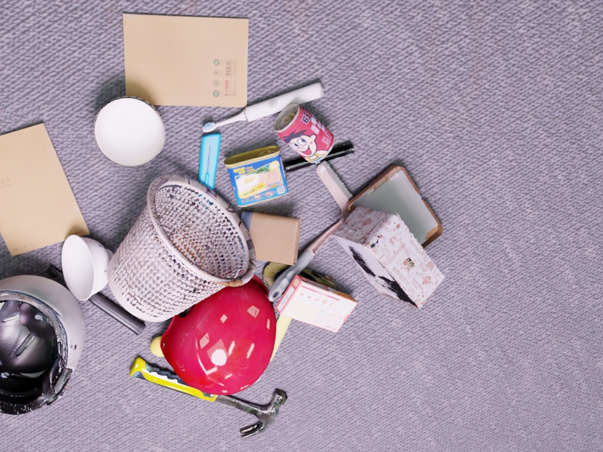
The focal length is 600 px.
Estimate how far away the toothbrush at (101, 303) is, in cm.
112.8
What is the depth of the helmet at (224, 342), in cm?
111.4
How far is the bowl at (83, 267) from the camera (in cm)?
107.6
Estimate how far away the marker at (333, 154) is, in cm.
109.0
